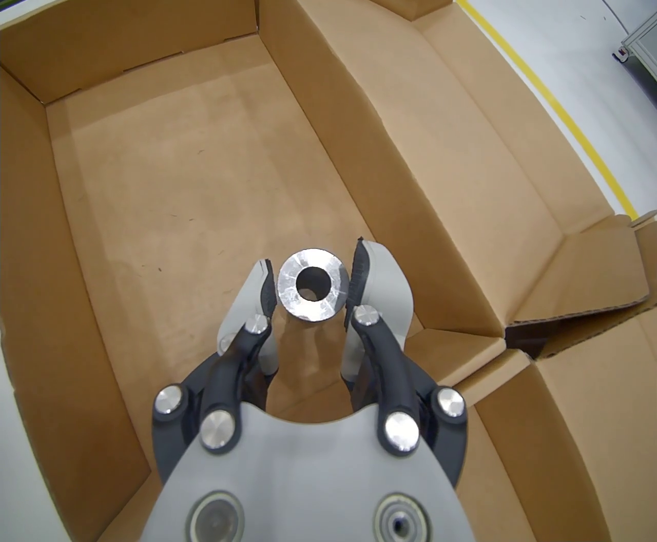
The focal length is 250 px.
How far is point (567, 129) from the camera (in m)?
1.129
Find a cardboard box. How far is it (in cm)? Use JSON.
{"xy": [147, 187], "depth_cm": 18.4}
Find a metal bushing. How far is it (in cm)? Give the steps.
Location: (313, 281)
Edges: (307, 321), (318, 249)
Apparent size = sqrt((318 - 307)**2 + (321 - 249)**2) = 73 px
Actual size ~ 3.7 cm
Distance = focal length * actual size / apparent size = 250 * 3.7 / 73 = 12.7 cm
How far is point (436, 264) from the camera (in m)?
0.141
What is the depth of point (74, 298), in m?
0.148
